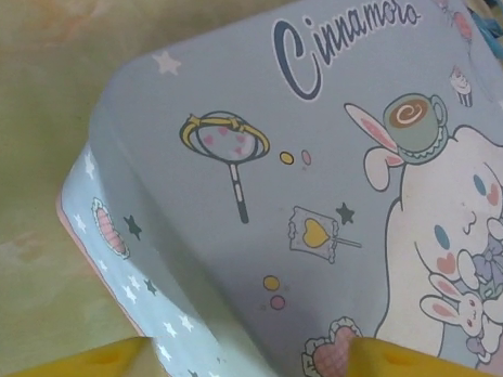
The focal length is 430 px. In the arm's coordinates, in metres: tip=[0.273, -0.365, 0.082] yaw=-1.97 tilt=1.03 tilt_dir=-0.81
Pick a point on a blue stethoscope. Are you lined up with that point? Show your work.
Blue stethoscope: at (492, 31)
Going straight down, the gripper lands at: (250, 332)
Gap right in the picture ≈ 0.278 m
Gap up in the picture ≈ 0.272 m
Picture right, in the arm's axes = (cos(yaw), sin(yaw)) = (cos(-1.97), sin(-1.97)) = (-0.389, -0.921)
Picture up, in the arm's axes = (-sin(yaw), cos(yaw)) = (0.921, -0.389)
Move = gap right * picture right + gap up * picture up = 0.278 * (-0.389, -0.921) + 0.272 * (0.921, -0.389) = (0.142, -0.362) m
Goal = tip + move = (0.273, -0.365) + (0.142, -0.362) = (0.415, -0.727) m
Length of the move = sqrt(0.142^2 + (-0.362)^2) = 0.389 m
Lined up (within 0.02 m)? 0.389 >= 0.02, so no
